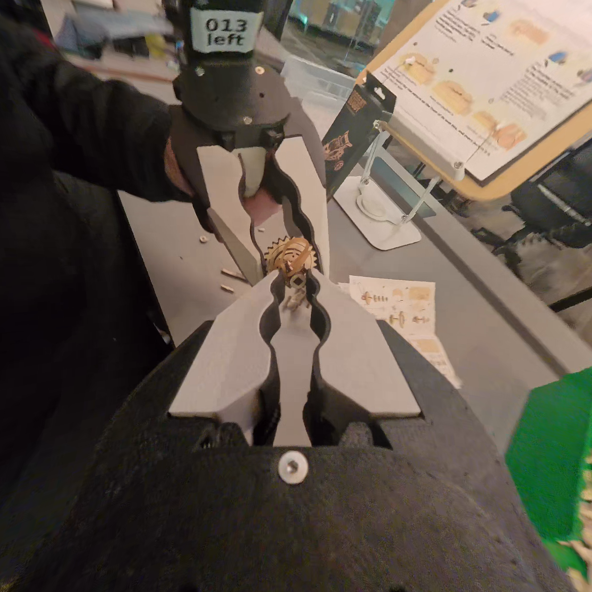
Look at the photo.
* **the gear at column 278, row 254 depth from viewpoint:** 15 cm
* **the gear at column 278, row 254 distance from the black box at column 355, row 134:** 40 cm
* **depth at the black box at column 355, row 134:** 43 cm
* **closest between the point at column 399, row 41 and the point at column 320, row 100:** The point at column 399, row 41
